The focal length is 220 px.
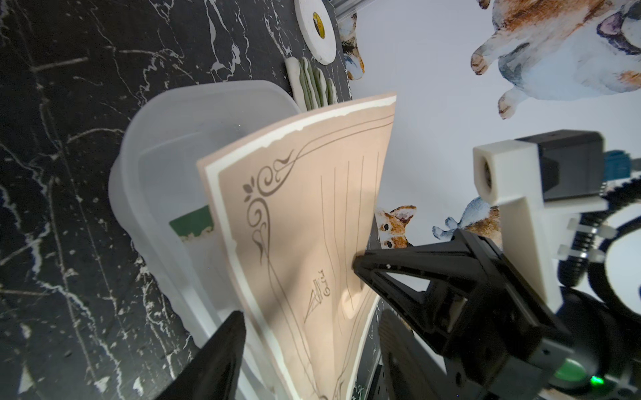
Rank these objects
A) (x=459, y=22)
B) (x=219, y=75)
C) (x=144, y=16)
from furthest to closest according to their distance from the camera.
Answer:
(x=459, y=22)
(x=219, y=75)
(x=144, y=16)

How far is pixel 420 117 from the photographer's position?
52.4 cm

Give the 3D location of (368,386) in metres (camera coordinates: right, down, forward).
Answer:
(0.104, 0.337, 0.420)

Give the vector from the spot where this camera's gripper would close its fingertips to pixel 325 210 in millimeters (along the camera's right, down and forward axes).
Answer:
(6, -42, 31)

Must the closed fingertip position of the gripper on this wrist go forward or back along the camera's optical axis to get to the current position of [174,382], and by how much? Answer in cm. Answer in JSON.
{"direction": "back", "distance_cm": 3.9}

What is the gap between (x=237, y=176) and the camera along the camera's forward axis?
0.07 m

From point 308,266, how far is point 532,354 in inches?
4.51

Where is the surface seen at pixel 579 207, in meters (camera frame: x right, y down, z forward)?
(0.129, 0.006, 0.108)

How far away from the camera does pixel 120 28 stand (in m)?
0.15

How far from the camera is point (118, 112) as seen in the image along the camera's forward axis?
146 millimetres

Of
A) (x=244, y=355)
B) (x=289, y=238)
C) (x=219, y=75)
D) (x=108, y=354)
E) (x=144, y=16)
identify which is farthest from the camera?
(x=219, y=75)

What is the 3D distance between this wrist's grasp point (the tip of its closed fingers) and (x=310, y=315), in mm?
29

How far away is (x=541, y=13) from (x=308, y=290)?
0.60 metres

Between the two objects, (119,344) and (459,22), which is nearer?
(119,344)

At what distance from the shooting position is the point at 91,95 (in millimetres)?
136

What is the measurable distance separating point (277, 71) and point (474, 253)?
28.6 cm

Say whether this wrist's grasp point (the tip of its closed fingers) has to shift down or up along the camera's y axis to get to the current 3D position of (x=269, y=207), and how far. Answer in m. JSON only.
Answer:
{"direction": "up", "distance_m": 0.046}

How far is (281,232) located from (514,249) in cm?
14.7

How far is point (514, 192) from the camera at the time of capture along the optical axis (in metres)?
0.12

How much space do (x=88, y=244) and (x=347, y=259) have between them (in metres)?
0.16

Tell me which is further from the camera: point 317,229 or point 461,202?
point 461,202

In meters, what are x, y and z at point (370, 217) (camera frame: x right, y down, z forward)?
(0.041, 0.015, 0.163)

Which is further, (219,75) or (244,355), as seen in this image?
(219,75)

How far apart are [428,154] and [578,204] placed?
0.46 m

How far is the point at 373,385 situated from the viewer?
1.408ft

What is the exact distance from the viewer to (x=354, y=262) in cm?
17.1

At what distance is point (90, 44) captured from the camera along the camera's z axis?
0.14 m
